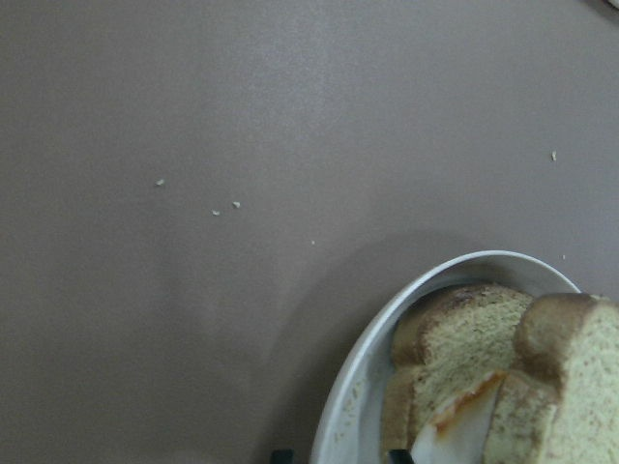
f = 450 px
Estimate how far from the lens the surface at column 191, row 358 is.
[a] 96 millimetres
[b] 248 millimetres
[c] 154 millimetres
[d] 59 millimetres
c
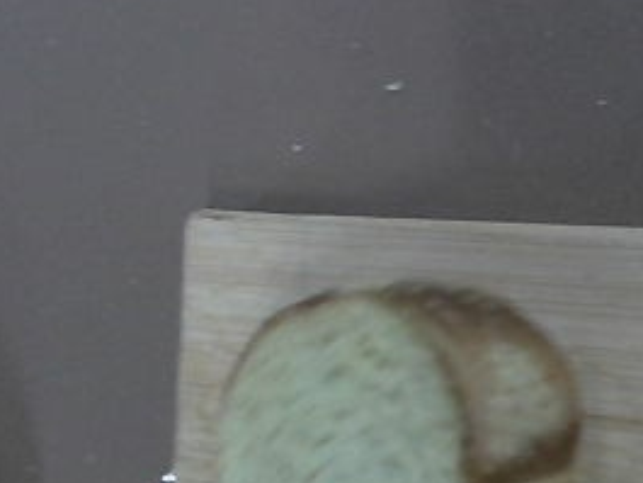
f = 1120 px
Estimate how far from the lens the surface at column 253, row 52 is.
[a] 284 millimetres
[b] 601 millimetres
a
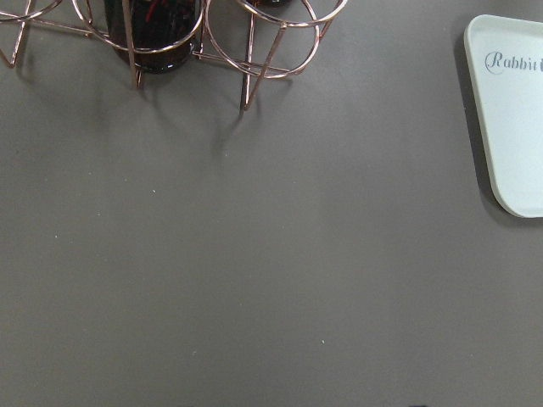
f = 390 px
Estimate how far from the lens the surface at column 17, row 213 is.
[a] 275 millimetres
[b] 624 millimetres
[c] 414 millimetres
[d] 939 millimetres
a
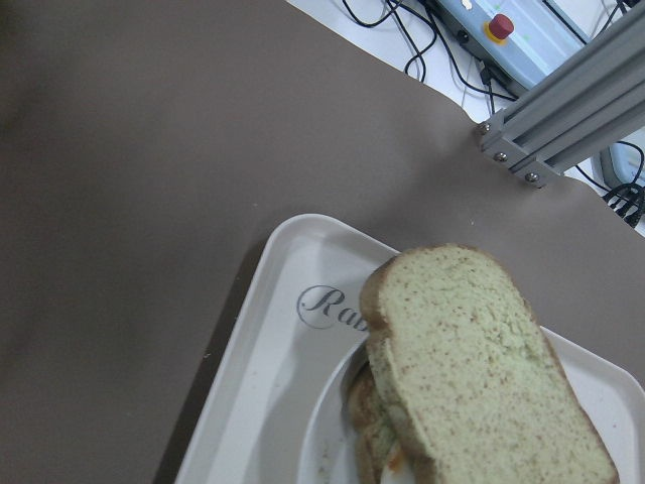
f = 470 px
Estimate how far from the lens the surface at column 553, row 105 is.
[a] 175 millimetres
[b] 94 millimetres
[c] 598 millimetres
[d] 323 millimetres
d
